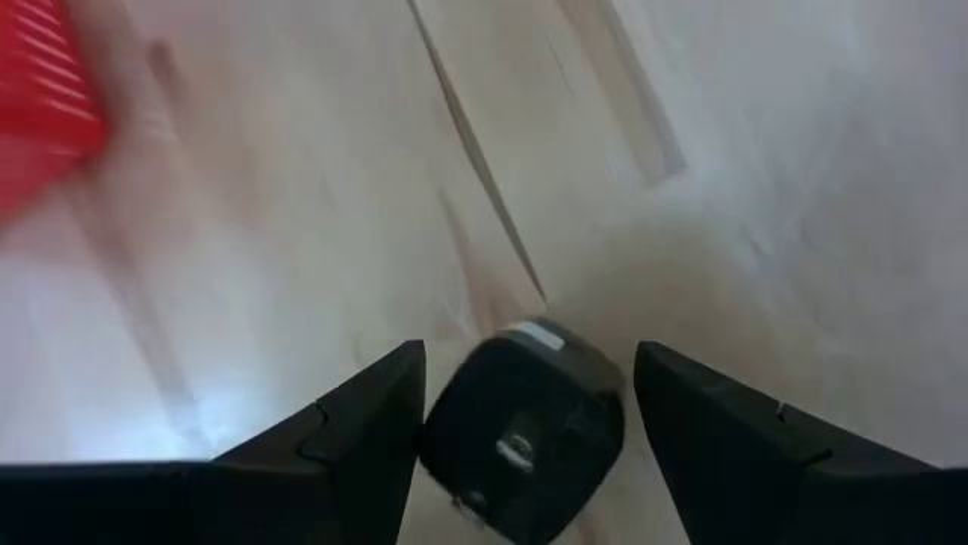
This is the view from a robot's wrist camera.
The depth of the small black rounded block near (x=522, y=432) is 0.09 m.
